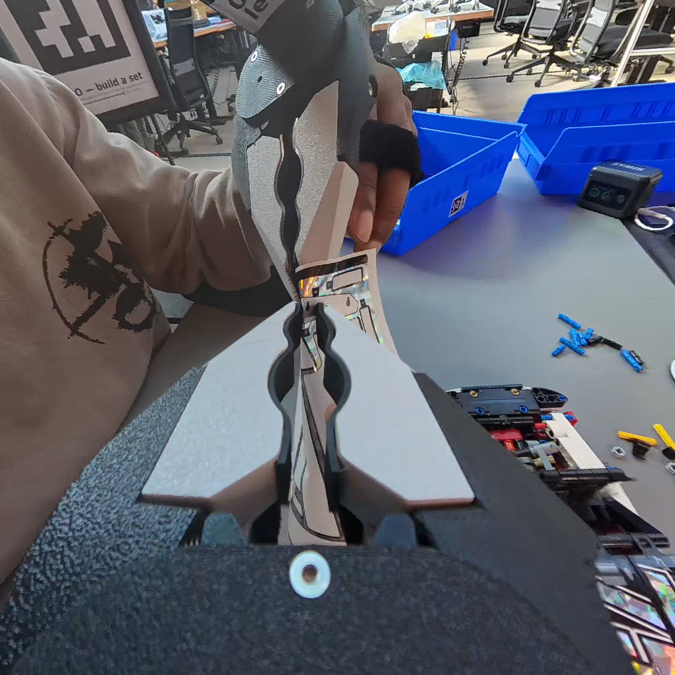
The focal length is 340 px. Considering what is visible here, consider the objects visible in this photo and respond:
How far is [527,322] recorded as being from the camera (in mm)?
392

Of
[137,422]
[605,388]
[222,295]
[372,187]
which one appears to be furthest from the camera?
[222,295]

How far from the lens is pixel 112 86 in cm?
61.0

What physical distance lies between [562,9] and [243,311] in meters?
4.714

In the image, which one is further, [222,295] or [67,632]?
[222,295]

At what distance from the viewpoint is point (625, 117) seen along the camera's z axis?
0.663 m

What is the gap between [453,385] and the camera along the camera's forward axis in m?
0.338

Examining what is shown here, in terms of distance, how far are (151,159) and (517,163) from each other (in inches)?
26.34

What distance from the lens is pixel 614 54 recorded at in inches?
102.03

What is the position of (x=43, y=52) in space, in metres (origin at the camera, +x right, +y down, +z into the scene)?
(-0.492, -0.476, 0.528)

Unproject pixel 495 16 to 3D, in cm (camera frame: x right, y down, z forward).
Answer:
(197.4, -407.3, 446.1)

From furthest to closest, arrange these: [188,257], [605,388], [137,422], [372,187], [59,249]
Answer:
[188,257] > [605,388] > [59,249] > [372,187] > [137,422]

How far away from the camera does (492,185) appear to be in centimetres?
58.3

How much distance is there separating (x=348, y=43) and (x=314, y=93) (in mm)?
24

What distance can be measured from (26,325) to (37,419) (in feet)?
0.250

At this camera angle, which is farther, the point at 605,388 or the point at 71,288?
the point at 605,388

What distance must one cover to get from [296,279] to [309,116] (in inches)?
3.09

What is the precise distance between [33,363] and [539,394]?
409mm

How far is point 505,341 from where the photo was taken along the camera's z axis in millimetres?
373

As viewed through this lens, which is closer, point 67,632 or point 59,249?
point 67,632

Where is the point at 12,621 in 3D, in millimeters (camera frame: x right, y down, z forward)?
(-46, 40, 44)

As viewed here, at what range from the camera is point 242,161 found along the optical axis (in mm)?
187

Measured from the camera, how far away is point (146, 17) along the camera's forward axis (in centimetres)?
282.5
